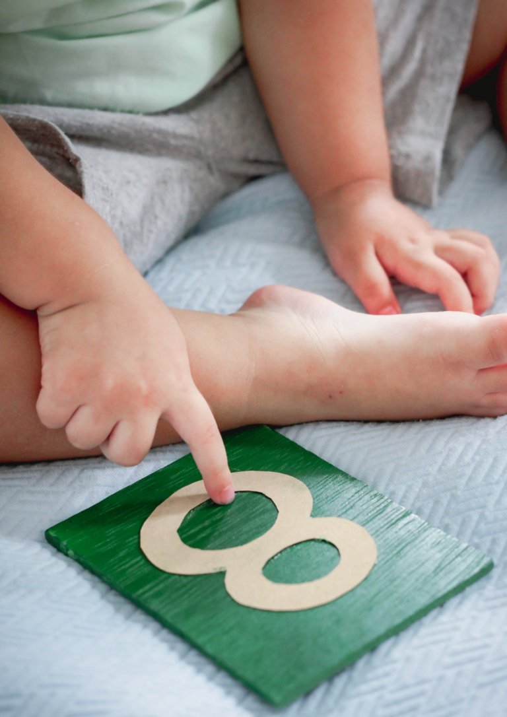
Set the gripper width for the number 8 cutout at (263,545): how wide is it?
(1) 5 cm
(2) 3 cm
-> (1)
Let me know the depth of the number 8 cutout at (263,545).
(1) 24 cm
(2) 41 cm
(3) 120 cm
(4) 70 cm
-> (2)
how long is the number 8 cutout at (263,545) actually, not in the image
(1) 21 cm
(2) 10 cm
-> (2)
